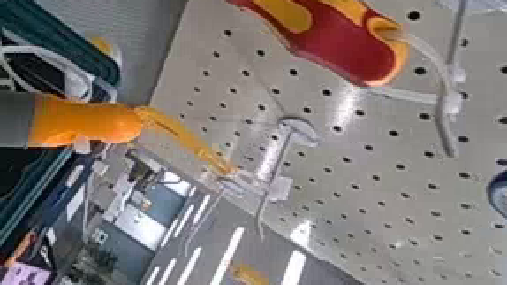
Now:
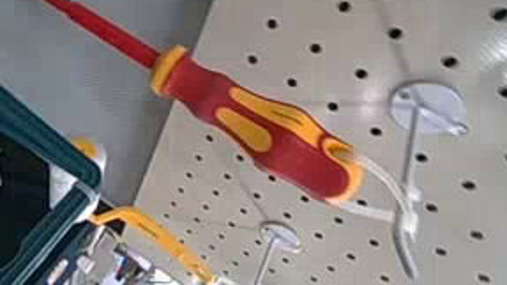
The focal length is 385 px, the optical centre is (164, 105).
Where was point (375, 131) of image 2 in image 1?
[413, 16]
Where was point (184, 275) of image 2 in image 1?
[199, 171]
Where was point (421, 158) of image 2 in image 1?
[463, 42]
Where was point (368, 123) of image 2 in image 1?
[407, 6]
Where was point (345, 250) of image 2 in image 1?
[363, 142]
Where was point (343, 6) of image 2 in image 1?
out of view
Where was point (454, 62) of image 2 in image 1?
out of view
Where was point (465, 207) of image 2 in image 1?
[499, 93]
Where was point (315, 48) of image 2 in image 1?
out of view
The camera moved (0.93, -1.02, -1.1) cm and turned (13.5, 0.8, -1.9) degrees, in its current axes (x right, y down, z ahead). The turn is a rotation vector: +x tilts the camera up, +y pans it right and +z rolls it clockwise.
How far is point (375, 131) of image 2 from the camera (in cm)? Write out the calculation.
Match in image 1: (413, 16)
Lens distortion: small
Corrected for the turn = (413, 16) rotated by (-13.5, -0.8, 1.9) degrees = (401, 116)
Disparity in x = 401 - 375 = 26 px
Pixels from centre = 401 - 164 = 237 px
Depth = (focal length * move right - pixels from centre * move ahead) / disparity = (385 * 0.93 - 237 * (-1.1)) / 26 = (358.05 - (-260.7)) / 26 = 618.75 / 26 = 23.8 cm
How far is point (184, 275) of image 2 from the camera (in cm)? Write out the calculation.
Match in image 1: (199, 171)
Lens distortion: small
Corrected for the turn = (199, 171) rotated by (-13.5, -0.8, 1.9) degrees = (192, 271)
Disparity in x = 192 - 184 = 8 px, too small to triangulate
Depth ~ 48.1 cm
